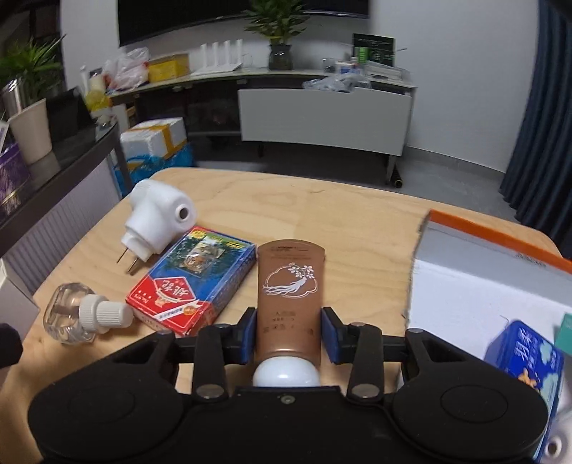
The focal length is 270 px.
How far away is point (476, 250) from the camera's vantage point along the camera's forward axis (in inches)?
6.90

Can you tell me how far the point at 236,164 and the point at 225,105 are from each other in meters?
0.294

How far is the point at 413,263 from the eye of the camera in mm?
204

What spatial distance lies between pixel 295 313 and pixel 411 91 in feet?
3.429

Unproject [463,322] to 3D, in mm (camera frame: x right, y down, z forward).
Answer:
(127, 52, 157)

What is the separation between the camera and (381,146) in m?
0.877

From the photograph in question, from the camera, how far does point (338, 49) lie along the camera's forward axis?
3.293ft

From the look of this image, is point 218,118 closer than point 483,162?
Yes

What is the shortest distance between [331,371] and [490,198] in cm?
142.1

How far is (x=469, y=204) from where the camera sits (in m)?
1.008

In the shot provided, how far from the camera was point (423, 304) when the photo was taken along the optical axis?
0.172 meters

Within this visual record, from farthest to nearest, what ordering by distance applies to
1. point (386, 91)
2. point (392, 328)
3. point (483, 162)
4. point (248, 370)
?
point (483, 162)
point (386, 91)
point (392, 328)
point (248, 370)

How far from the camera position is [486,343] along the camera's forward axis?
0.141 metres

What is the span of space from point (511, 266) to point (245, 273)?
220 millimetres

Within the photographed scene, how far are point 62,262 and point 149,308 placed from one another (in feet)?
0.533

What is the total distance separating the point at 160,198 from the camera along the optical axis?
0.620 feet

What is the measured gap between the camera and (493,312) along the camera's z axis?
159 mm

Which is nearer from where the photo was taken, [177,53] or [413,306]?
[413,306]

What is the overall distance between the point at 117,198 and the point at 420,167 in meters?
1.353

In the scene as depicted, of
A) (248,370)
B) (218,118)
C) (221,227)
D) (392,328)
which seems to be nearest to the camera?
(248,370)

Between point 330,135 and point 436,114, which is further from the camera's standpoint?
point 436,114

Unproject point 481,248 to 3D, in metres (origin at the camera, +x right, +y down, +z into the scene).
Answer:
(0.154, -0.002, 0.172)

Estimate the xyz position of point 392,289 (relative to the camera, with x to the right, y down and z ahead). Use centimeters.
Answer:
(7.8, 2.9, 18.7)
